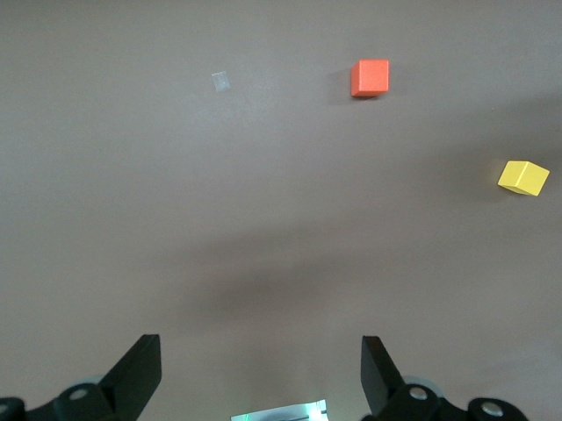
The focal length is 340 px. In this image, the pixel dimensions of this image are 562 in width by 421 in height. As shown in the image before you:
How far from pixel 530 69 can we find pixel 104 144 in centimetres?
76.6

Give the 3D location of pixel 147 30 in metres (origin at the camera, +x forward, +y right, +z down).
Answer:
(0.543, -0.220, -0.297)

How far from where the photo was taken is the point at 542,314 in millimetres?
712

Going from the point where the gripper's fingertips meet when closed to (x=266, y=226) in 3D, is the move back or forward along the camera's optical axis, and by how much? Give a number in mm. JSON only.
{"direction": "forward", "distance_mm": 458}

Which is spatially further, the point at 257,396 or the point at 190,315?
the point at 257,396

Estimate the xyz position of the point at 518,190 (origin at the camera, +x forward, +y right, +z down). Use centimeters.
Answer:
(62.1, 43.2, -4.3)

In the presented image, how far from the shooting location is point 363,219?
2.089ft

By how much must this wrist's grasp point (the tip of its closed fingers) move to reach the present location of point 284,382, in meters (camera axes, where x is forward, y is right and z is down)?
(0.521, 0.011, 0.279)

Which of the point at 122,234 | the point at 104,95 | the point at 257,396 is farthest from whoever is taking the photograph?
the point at 257,396

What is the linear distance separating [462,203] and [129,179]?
613 mm

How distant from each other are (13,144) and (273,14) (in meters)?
0.479

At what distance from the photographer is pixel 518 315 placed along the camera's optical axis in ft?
2.321

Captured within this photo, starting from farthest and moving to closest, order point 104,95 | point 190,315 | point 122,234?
point 190,315
point 122,234
point 104,95

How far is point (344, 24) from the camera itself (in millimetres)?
570

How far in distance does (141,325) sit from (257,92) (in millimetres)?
476

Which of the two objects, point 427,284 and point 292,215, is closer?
point 292,215

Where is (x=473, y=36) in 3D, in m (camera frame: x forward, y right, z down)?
(0.592, 0.334, -0.313)

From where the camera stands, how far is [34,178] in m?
0.569

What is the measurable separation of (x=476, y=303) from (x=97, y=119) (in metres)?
0.794

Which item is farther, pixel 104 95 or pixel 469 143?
pixel 469 143

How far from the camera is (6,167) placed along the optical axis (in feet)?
1.846

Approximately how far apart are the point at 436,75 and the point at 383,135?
0.459 ft

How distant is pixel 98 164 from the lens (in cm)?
57.5

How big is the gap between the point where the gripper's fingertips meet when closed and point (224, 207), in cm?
46.0

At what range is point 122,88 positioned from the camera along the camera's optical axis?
0.556 m

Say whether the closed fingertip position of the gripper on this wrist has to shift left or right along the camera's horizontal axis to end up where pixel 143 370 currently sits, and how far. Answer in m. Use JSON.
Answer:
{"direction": "left", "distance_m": 0.045}

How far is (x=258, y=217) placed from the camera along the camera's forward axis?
617mm
